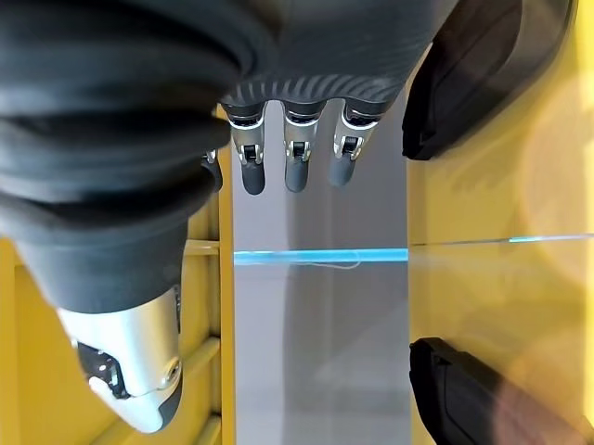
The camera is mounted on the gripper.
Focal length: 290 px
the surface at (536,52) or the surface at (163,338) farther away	The surface at (536,52).
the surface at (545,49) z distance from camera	6 in.
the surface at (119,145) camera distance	2 in.
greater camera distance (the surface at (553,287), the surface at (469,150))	The surface at (469,150).
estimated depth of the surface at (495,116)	8 in.
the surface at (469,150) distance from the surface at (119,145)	11 in.
